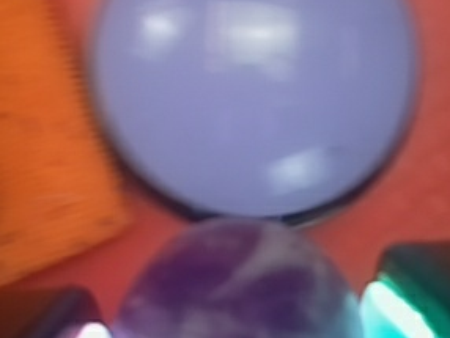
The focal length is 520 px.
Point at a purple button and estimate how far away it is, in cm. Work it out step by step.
Pixel: (255, 55)
Opposite edges: (94, 52), (416, 63)
Span in pixels = sqrt((416 - 94)^2 + (63 - 52)^2) = 322 px
True span: about 6.9 cm
Depth = focal length * true span / span in pixels = 520 * 6.9 / 322 = 11.1 cm
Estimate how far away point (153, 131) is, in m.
0.109
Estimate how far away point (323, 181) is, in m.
0.110
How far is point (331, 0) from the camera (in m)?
0.107
